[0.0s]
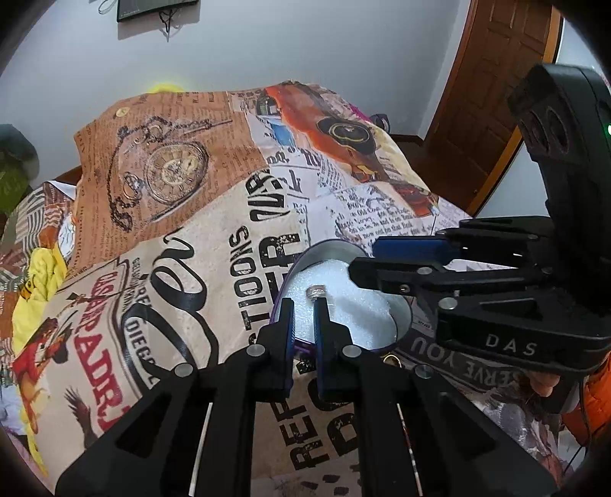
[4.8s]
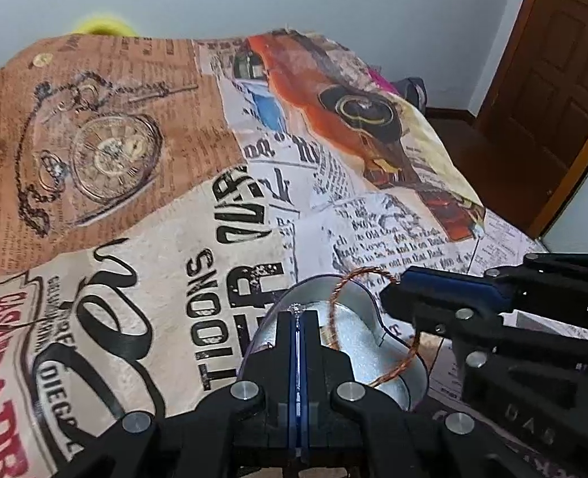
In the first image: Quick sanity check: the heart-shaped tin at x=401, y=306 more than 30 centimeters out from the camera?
no
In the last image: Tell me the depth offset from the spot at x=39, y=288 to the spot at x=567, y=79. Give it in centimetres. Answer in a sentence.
The depth of the spot at x=567, y=79 minus the depth of the spot at x=39, y=288 comes out to 97.2 centimeters.
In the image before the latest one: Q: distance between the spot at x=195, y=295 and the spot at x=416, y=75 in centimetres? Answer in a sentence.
From the spot at x=195, y=295 to the spot at x=416, y=75 it is 204.2 centimeters.
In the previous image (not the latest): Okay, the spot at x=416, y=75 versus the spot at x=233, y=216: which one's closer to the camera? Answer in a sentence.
Looking at the spot at x=416, y=75 and the spot at x=233, y=216, the camera sits closer to the spot at x=233, y=216.
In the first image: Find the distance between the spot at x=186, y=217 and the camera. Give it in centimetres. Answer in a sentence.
The z-distance from the camera to the spot at x=186, y=217 is 32.3 centimeters.
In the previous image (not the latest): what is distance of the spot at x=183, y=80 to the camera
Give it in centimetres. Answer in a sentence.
The spot at x=183, y=80 has a depth from the camera of 84.8 centimeters.
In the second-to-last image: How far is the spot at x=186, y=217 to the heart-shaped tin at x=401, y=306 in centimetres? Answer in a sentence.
A string stretched from the spot at x=186, y=217 to the heart-shaped tin at x=401, y=306 would measure 31.5 centimeters.
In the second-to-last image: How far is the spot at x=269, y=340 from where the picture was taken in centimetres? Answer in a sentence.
The distance from the camera to the spot at x=269, y=340 is 8.8 centimeters.
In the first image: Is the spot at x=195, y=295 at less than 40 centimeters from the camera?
yes
